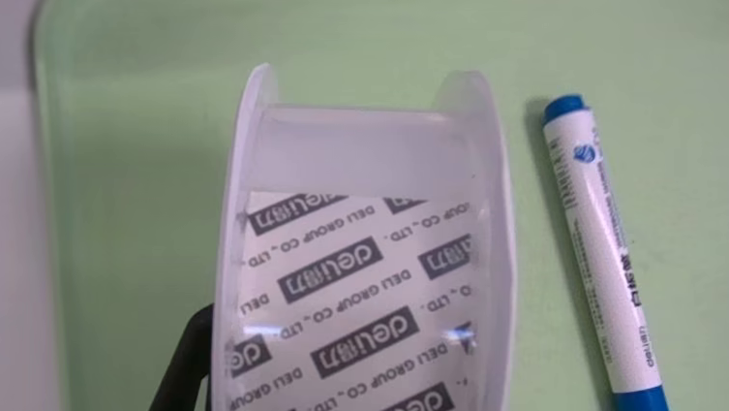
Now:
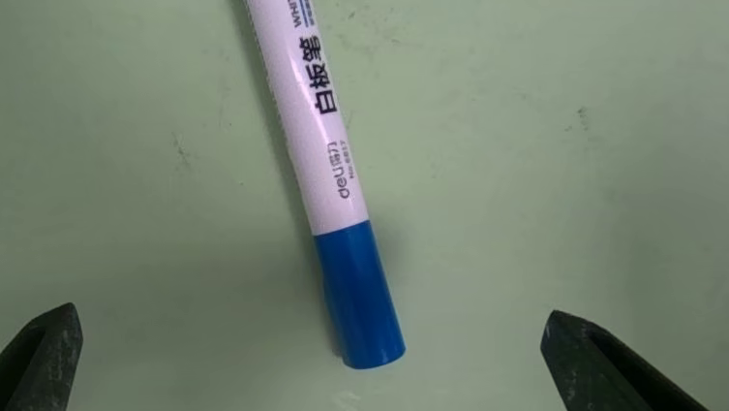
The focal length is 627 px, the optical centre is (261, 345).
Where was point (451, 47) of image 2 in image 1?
[700, 267]
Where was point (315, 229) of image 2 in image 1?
[619, 388]
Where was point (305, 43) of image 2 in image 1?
[624, 258]
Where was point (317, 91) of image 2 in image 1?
[631, 291]
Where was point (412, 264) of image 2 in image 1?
out of view
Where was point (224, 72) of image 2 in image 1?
[545, 272]
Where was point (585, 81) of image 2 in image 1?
out of view
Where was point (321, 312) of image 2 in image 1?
out of view
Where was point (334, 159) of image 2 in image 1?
[643, 338]
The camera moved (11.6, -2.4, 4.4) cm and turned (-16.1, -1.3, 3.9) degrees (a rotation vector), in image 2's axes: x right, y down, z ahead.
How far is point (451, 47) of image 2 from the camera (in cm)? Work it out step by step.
In image 1: (700, 267)
Lens distortion: small
Without the rotation = (700, 267) rotated by (16.1, 1.3, -3.9) degrees = (748, 38)
Parallax in x = 748 − 451 = 297 px
Pixels from centre = 748 − 261 = 487 px
Depth = (focal length × move right − pixels from centre × move ahead) ÷ parallax = (627 × 11.6 − 487 × 4.4) ÷ 297 = (7273.2 − 2142.8) ÷ 297 = 5130.4 ÷ 297 = 17.3 cm
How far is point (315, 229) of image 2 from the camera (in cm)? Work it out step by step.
In image 1: (619, 388)
Lens distortion: small
Without the rotation = (619, 388) rotated by (16.1, 1.3, -3.9) degrees = (644, 183)
Parallax in x = 644 − 315 = 329 px
Pixels from centre = 644 − 261 = 383 px
Depth = (focal length × move right − pixels from centre × move ahead) ÷ parallax = (627 × 11.6 − 383 × 4.4) ÷ 329 = (7273.2 − 1685.2) ÷ 329 = 5588 ÷ 329 = 17.0 cm
